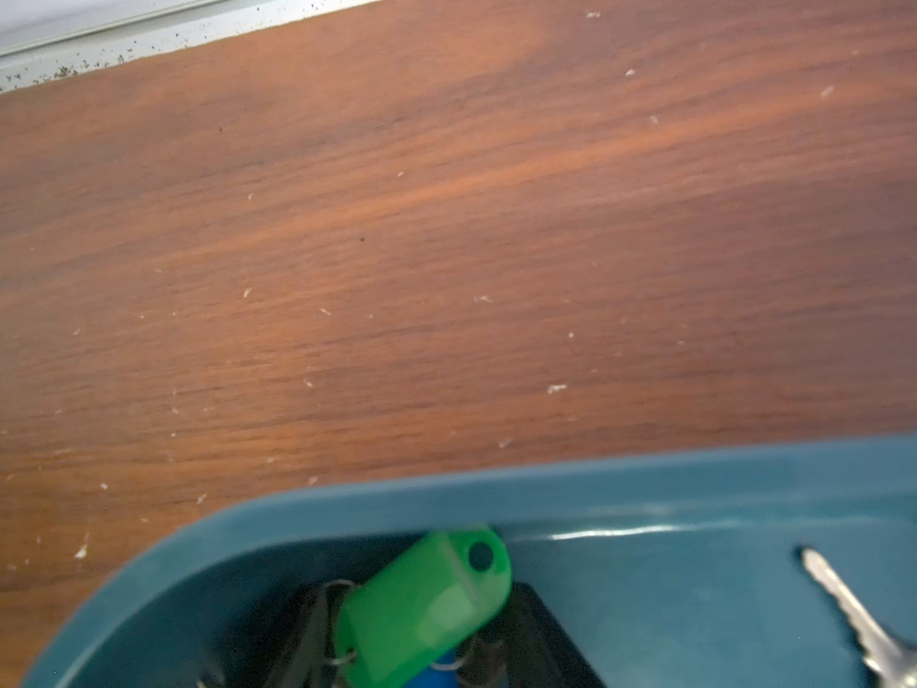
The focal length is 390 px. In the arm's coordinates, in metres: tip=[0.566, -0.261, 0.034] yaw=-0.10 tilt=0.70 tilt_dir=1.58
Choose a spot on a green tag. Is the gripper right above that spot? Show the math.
Green tag: at (422, 606)
Where the gripper would land: (406, 590)
Error right in the image ~ 0.005 m
Error up in the image ~ 0.001 m
Image right, in the arm's axes = (cos(yaw), sin(yaw)) = (cos(-0.10), sin(-0.10)) = (0.995, -0.100)
Image up, in the arm's axes = (-sin(yaw), cos(yaw)) = (0.100, 0.995)
Move = error right * image right + error up * image up = 0.005 * (0.995, -0.100) + 0.001 * (0.100, 0.995) = (0.005, 0.000) m
New position = tip + move = (0.566, -0.261) + (0.005, 0.000) = (0.571, -0.261) m
Length of the move = sqrt(0.005**2 + 0.000**2) = 0.005 m
Lined up (within 0.02 m)? 0.005 < 0.02, so yes
